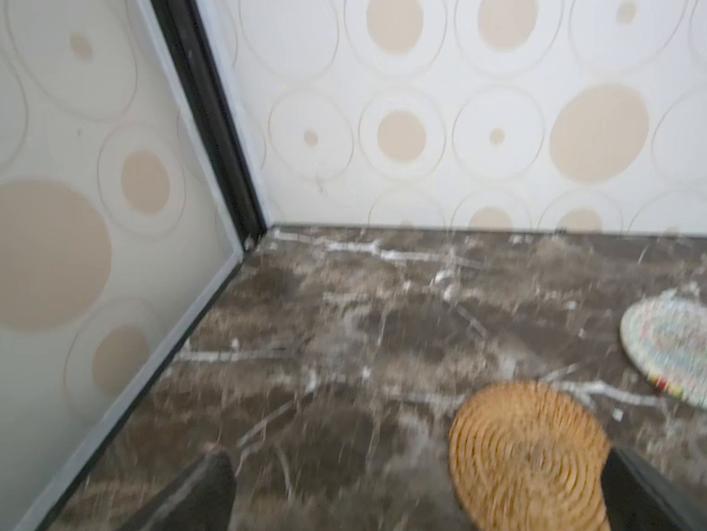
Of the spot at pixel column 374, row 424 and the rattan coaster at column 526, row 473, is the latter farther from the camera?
No
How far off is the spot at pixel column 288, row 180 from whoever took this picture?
50.7 centimeters
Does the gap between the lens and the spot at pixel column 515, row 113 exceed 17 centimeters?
Yes
